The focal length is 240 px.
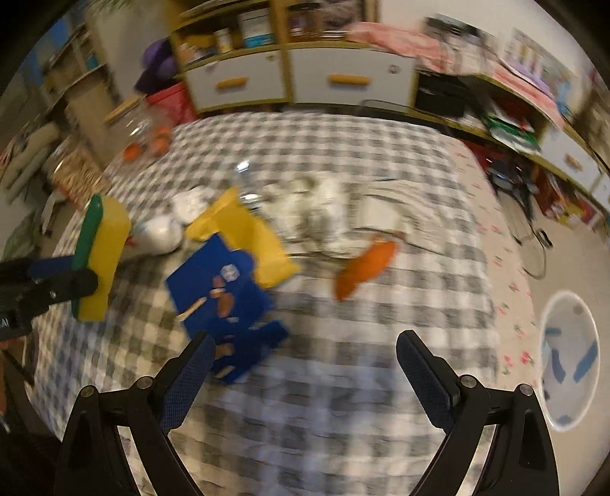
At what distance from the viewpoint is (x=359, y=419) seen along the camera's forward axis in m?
0.135

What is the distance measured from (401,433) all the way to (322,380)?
2.83 inches

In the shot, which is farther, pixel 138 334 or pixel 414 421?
pixel 138 334

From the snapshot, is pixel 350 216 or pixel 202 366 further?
pixel 350 216

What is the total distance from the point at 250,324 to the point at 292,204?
0.341 ft

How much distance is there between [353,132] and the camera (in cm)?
29.9

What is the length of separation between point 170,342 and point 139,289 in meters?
0.071

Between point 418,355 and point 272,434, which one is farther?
point 272,434

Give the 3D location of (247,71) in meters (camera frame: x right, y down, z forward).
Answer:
(-0.189, -0.637, 0.545)

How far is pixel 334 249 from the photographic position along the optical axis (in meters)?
0.180

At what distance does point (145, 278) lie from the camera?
0.200 metres

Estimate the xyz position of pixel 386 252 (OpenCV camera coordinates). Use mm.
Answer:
(62, -13, 176)

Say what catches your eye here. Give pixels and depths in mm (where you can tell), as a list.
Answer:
- yellow wrapper (244, 237): 189 mm
- white bin (570, 355)
- orange peel (363, 267): 166 mm
- blue snack wrapper (225, 298): 163 mm

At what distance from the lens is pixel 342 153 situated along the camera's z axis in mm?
273

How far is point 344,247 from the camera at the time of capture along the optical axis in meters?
0.179

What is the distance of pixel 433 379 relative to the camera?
0.227 ft

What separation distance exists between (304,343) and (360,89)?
2.365 ft

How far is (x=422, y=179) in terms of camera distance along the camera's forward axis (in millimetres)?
243
